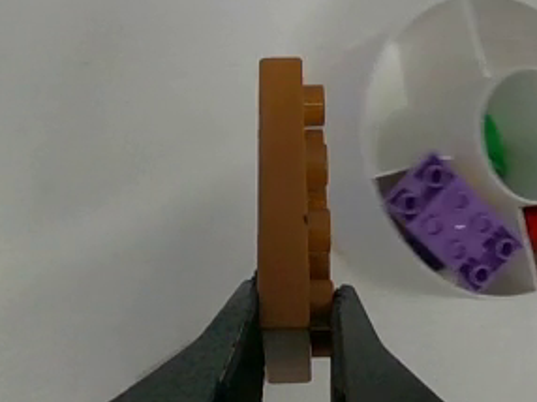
What's the span of the purple brick @ column 432, row 203 along its longest direction? Use centimetres.

6.3

how far between the purple brick @ column 432, row 203 and the low white round divided dish @ column 474, row 62
Use centimetres.

7.7

How far should the jaws open to grab the purple brick @ column 432, row 203? Use centimetres.

3.6

